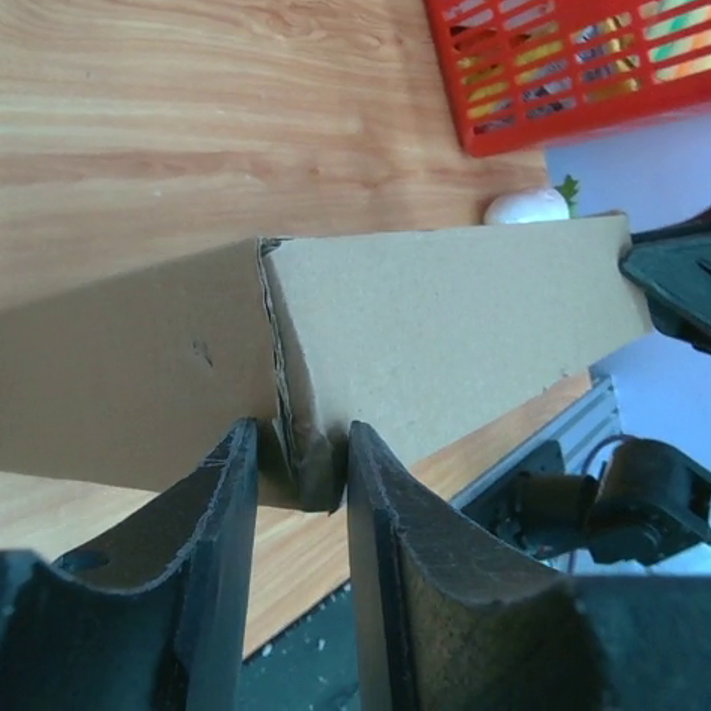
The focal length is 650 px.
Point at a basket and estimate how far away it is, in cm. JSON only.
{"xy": [571, 63], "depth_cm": 49.6}
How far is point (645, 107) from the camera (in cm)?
47.3
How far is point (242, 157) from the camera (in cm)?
38.8
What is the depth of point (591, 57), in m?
0.49
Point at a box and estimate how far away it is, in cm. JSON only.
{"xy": [408, 331], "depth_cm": 17.4}
